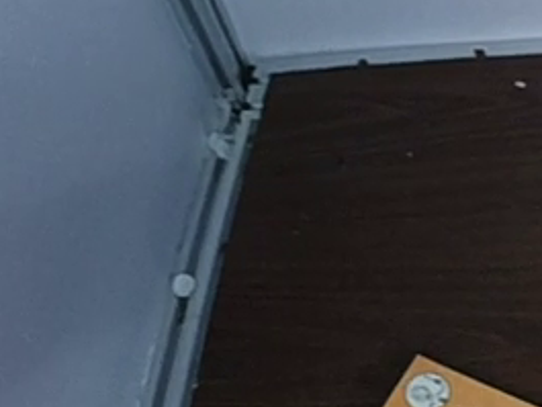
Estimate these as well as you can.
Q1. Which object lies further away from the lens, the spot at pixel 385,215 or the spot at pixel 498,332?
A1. the spot at pixel 385,215

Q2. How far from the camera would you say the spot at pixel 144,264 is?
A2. about 468 mm

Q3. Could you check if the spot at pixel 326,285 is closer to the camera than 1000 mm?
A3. yes

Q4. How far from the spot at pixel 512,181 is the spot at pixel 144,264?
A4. about 254 mm

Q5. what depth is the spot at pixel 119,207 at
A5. about 445 mm

